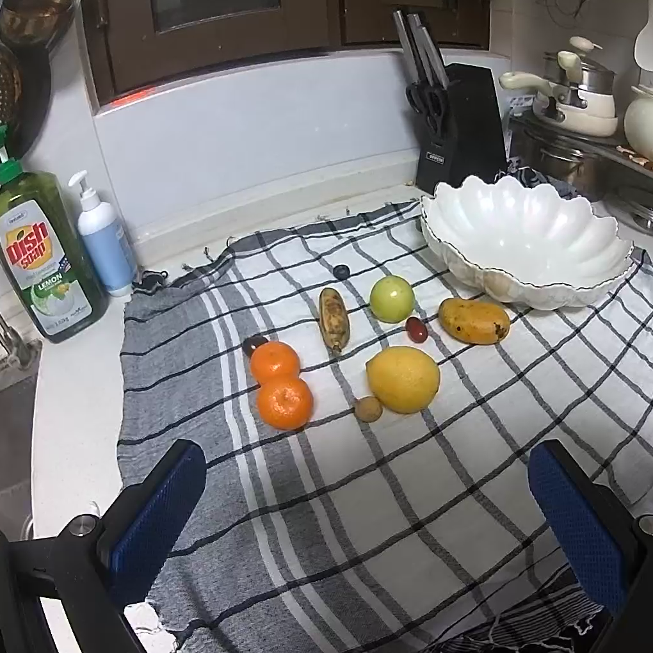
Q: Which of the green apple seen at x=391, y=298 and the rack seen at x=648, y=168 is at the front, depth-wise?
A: the green apple
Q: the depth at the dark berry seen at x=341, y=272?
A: Around 48.1 cm.
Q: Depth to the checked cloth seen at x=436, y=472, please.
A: That's 29.5 cm.
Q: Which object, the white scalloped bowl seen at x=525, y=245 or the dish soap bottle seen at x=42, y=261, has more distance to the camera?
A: The white scalloped bowl sits farther back.
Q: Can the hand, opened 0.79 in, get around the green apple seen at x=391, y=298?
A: no
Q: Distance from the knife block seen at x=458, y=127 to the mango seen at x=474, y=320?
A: Best guess: 36.1 cm.
